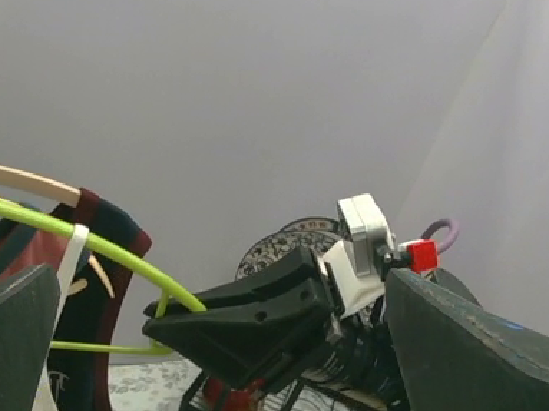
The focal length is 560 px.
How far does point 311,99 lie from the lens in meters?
0.96

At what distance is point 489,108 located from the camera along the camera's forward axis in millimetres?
1040

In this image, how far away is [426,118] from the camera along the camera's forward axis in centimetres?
109.9

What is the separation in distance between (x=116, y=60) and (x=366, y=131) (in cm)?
48.3

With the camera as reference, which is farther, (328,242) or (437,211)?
(437,211)

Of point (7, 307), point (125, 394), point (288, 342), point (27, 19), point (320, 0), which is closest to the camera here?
point (7, 307)

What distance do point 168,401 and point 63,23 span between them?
2.109 feet

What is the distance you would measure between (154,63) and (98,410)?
477 mm

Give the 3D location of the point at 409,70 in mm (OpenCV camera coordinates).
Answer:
(237, -239, 1024)

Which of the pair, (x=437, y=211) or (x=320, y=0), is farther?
(x=437, y=211)

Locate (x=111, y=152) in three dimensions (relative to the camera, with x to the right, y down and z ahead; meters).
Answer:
(-0.246, -0.080, 0.830)

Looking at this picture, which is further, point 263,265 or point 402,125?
point 402,125

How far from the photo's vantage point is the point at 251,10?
0.83m

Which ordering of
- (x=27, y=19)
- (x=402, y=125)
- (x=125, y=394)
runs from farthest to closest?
(x=402, y=125)
(x=125, y=394)
(x=27, y=19)

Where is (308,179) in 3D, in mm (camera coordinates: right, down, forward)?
(61, -47, 1046)

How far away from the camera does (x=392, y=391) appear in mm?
428

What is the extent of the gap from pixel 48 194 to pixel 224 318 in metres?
0.22

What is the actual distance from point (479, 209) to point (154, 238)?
58.2cm

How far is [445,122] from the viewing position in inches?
44.19

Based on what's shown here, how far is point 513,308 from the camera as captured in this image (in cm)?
97.6

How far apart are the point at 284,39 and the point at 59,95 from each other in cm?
35.1

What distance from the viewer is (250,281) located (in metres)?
0.40

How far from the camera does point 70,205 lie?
489 millimetres
